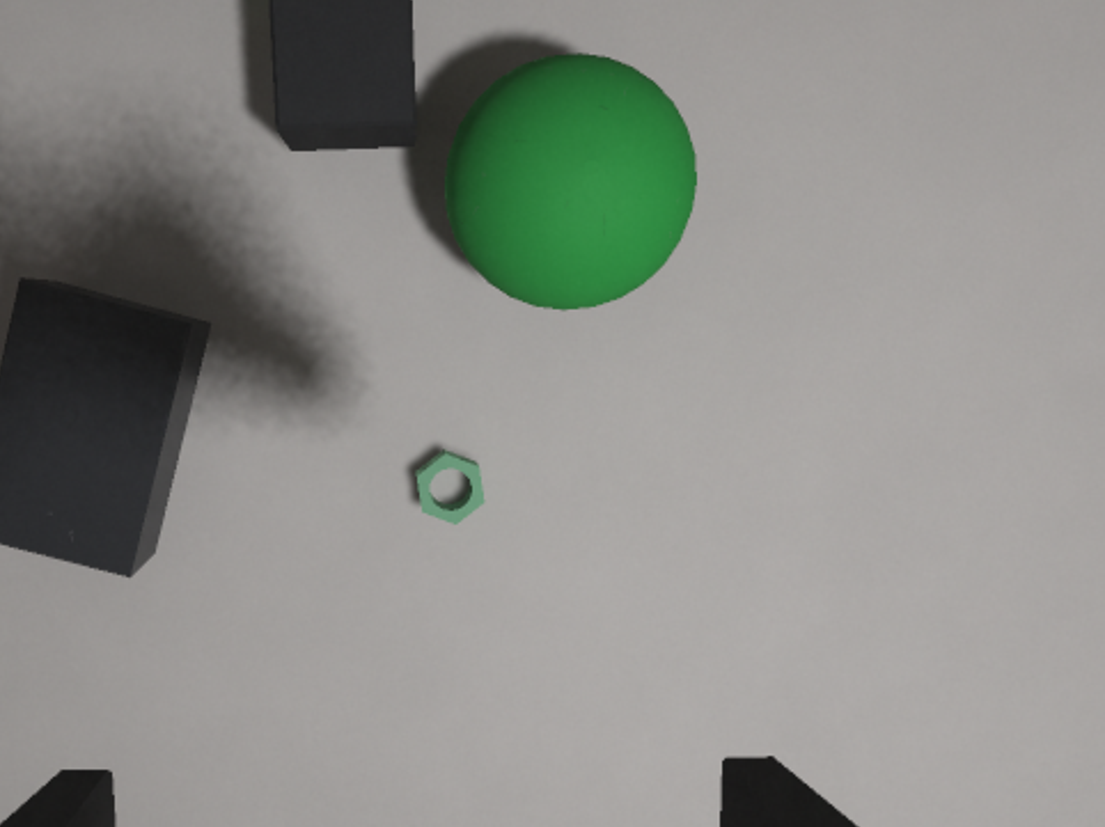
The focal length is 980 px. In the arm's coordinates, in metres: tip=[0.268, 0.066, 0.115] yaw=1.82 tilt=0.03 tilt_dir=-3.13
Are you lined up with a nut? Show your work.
Nut: pixel (459, 507)
Spot straight below the gripper: (409, 504)
Error right in the image ≈ 0.016 m
Error up in the image ≈ 0.001 m
Image right, in the arm's axes = (cos(yaw), sin(yaw)) = (cos(1.82), sin(1.82)) = (-0.247, 0.969)
Image up, in the arm's axes = (-sin(yaw), cos(yaw)) = (-0.969, -0.247)
Move = error right * image right + error up * image up = 0.016 * (-0.247, 0.969) + 0.001 * (-0.969, -0.247) = (-0.005, 0.015) m
New position = tip + move = (0.268, 0.066) + (-0.005, 0.015) = (0.263, 0.081) m
Length of the move = sqrt((-0.005)^2 + 0.015^2) = 0.016 m
Lined up (within 0.02 m)? 0.016 < 0.02, so yes
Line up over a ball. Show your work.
Ball: pixel (569, 182)
Spot straight below the gripper: (409, 504)
Error right in the image ≈ 0.039 m
Error up in the image ≈ 0.090 m
Image right, in the arm's axes = (cos(yaw), sin(yaw)) = (cos(1.82), sin(1.82)) = (-0.247, 0.969)
Image up, in the arm's axes = (-sin(yaw), cos(yaw)) = (-0.969, -0.247)
Move = error right * image right + error up * image up = 0.039 * (-0.247, 0.969) + 0.090 * (-0.969, -0.247) = (-0.097, 0.016) m
New position = tip + move = (0.268, 0.066) + (-0.097, 0.016) = (0.171, 0.082) m
Length of the move = sqrt((-0.097)^2 + 0.016^2) = 0.098 m
Lined up to begin with (within 0.02 m)? 0.098 >= 0.02, so no
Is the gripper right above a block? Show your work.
Block: pixel (85, 427)
Spot straight below the gripper: (409, 504)
Error right in the image ≈ -0.090 m
Error up in the image ≈ 0.030 m
Image right, in the arm's axes = (cos(yaw), sin(yaw)) = (cos(1.82), sin(1.82)) = (-0.247, 0.969)
Image up, in the arm's axes = (-sin(yaw), cos(yaw)) = (-0.969, -0.247)
Move = error right * image right + error up * image up = -0.090 * (-0.247, 0.969) + 0.030 * (-0.969, -0.247) = (-0.007, -0.095) m
New position = tip + move = (0.268, 0.066) + (-0.007, -0.095) = (0.261, -0.029) m
Length of the move = sqrt((-0.007)^2 + (-0.095)^2) = 0.095 m
Lined up (within 0.02 m)? 0.095 >= 0.02, so no
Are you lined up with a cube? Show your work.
Cube: pixel (342, 62)
Spot straight below the gripper: (409, 504)
Error right in the image ≈ -0.015 m
Error up in the image ≈ 0.126 m
Image right, in the arm's axes = (cos(yaw), sin(yaw)) = (cos(1.82), sin(1.82)) = (-0.247, 0.969)
Image up, in the arm's axes = (-sin(yaw), cos(yaw)) = (-0.969, -0.247)
Move = error right * image right + error up * image up = -0.015 * (-0.247, 0.969) + 0.126 * (-0.969, -0.247) = (-0.118, -0.046) m
New position = tip + move = (0.268, 0.066) + (-0.118, -0.046) = (0.150, 0.020) m
Length of the move = sqrt((-0.118)^2 + (-0.046)^2) = 0.127 m
Lined up (within 0.02 m)? 0.127 >= 0.02, so no
